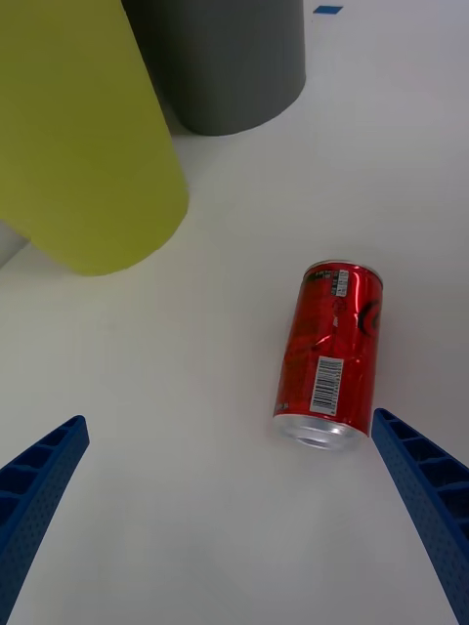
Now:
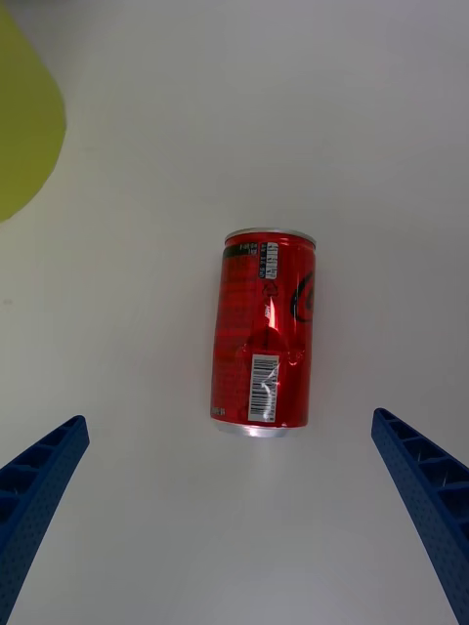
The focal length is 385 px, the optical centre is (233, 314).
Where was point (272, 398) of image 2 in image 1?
[334, 394]
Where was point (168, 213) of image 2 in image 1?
[257, 267]
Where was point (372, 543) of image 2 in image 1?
[442, 599]
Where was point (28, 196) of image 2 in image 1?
[151, 251]
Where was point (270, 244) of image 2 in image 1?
[342, 271]
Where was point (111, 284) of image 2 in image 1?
[201, 317]
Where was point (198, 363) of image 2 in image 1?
[266, 386]
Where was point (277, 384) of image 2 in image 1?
[340, 382]
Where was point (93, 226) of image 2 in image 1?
[195, 274]
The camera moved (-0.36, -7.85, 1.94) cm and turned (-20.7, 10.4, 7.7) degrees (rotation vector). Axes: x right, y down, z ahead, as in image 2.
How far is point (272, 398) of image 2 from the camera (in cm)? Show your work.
Same point in image 1: (334, 394)
Lens distortion: small
Corrected for the turn = (334, 394) rotated by (20.7, -10.4, -7.7) degrees = (261, 244)
Shift in y = 244 − 398 = -154 px
Pixels from centre = 244 − 314 = -70 px
Depth = (focal length × move down − pixels from centre × move ahead) / shift = (385 × (-7.85) − (-70) × 1.94) / (-154) = (-3022.25 − (-135.8)) / (-154) = -2886.45 / (-154) = 18.7 cm
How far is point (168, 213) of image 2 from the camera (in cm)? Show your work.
Same point in image 1: (257, 267)
Lens distortion: small
Corrected for the turn = (257, 267) rotated by (20.7, -10.4, -7.7) degrees = (167, 113)
Shift in y = 113 − 213 = -100 px
Pixels from centre = 113 − 314 = -201 px
Depth = (focal length × move down − pixels from centre × move ahead) / shift = (385 × (-7.85) − (-201) × 1.94) / (-100) = (-3022.25 − (-389.94)) / (-100) = -2632.31 / (-100) = 26.3 cm
